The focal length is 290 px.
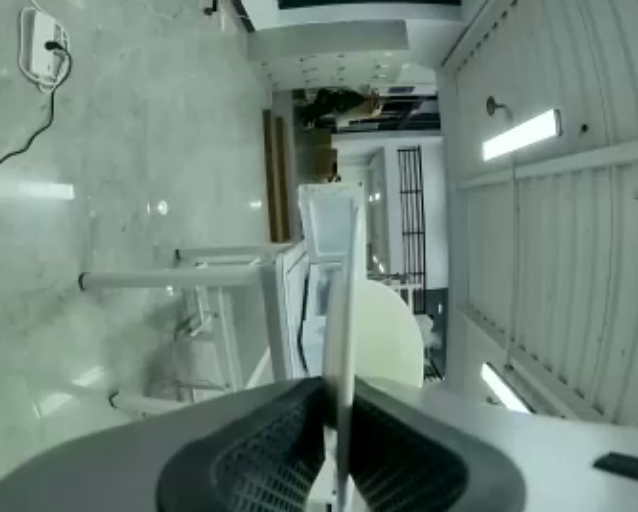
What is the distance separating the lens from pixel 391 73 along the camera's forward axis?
2.843m

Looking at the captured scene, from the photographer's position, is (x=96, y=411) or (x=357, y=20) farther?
(x=357, y=20)

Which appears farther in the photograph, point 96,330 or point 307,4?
point 307,4

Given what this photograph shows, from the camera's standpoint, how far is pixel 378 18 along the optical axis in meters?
2.296

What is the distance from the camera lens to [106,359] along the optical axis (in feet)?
2.839

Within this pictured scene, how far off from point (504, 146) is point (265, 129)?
2.455 m

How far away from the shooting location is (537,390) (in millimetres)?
1985

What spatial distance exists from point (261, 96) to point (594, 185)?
3.187 m

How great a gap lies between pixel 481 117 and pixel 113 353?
367.4cm

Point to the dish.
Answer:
[340,309]

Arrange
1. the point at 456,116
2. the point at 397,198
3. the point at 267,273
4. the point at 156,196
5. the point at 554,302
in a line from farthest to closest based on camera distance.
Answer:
the point at 397,198, the point at 456,116, the point at 554,302, the point at 156,196, the point at 267,273

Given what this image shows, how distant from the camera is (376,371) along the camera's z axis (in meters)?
0.120

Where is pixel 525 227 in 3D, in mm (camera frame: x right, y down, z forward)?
(1858, -235, 2264)

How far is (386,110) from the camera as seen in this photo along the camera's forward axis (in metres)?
3.909

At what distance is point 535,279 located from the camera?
2.186 metres

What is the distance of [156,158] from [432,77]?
12.686 feet

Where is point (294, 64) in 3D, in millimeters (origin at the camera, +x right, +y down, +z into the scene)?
(-261, -1928, 2569)

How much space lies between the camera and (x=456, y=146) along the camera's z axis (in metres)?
3.352
